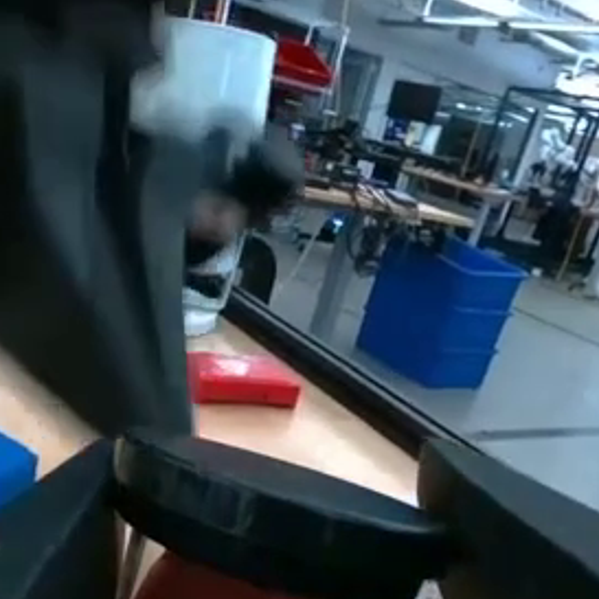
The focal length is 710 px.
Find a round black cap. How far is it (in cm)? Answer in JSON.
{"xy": [253, 523], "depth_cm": 7.9}
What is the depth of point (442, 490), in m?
0.096
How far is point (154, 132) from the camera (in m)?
0.169
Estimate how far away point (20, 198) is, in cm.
13.8
